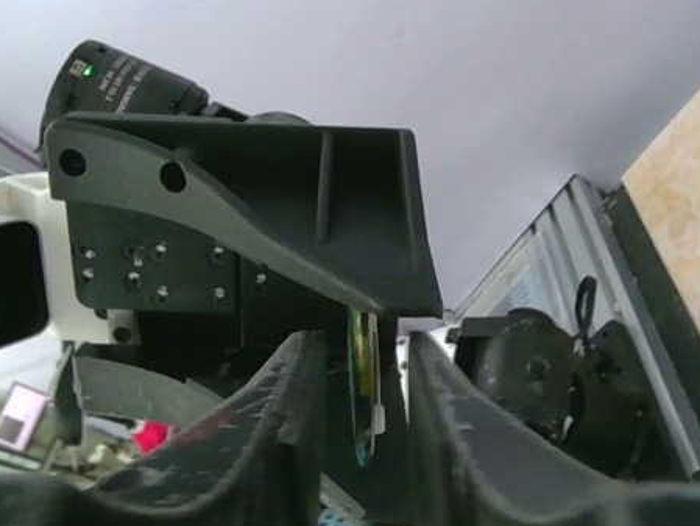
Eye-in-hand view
How much extra depth does the point at 596,216 have over the point at 354,233?
[A] 94.9 centimetres
[B] 48.1 centimetres
[C] 24.4 centimetres
[B] 48.1 centimetres
Tell me how far into the scene the point at 295,94 sits, measured from the camera.
[A] 31.9 centimetres
[B] 66.2 centimetres
[B] 66.2 centimetres
How far into the scene is the point at 434,436, counting from the camera?
[A] 20.0 centimetres
[B] 4.8 centimetres
[C] 9.7 centimetres
[C] 9.7 centimetres
Find the distance between the point at 98,300 and the camera.
[A] 21.3 centimetres
[B] 46.6 centimetres
[A] 21.3 centimetres
